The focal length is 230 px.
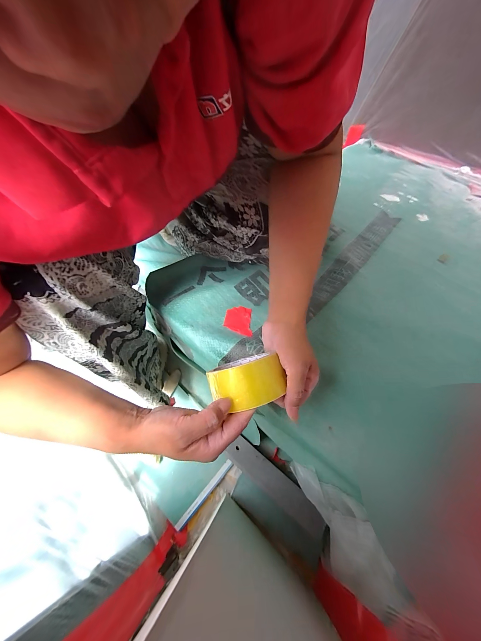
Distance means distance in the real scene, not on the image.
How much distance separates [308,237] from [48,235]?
258 millimetres

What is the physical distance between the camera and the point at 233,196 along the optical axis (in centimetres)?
35.0

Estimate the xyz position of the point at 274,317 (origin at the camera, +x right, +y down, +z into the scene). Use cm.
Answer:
(4.2, -0.4, 28.1)

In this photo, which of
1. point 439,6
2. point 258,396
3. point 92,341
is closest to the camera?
point 258,396

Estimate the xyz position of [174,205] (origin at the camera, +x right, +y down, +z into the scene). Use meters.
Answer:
(-0.072, -0.125, 0.250)

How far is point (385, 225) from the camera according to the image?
0.556m

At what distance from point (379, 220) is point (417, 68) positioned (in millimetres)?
456

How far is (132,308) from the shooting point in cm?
36.1

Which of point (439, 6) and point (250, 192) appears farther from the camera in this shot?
point (439, 6)

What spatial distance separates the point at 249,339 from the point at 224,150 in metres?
0.255

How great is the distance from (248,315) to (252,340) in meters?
0.052

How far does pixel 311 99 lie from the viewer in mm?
193

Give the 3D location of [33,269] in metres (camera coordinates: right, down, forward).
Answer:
(-0.179, -0.044, 0.199)

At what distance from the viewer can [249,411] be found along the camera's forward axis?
24.0 centimetres

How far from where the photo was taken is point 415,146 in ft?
2.326

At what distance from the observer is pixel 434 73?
609 mm

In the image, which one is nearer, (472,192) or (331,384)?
(331,384)

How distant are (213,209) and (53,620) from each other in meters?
0.497

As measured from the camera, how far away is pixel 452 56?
0.577 meters

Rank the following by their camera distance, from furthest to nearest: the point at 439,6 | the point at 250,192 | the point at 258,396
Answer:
the point at 439,6, the point at 250,192, the point at 258,396

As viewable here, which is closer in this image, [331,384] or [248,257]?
[331,384]

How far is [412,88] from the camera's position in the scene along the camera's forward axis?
64.8cm

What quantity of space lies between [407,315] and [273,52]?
410 millimetres
